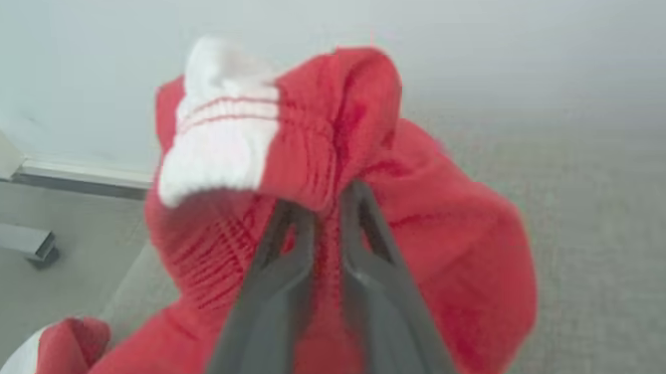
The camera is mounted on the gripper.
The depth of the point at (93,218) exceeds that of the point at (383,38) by 15 in.
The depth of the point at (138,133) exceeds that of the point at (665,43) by 11 in.
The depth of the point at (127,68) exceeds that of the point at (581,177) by 11 in.
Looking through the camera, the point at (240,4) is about 16 in away.
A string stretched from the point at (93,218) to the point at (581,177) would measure 30 in.
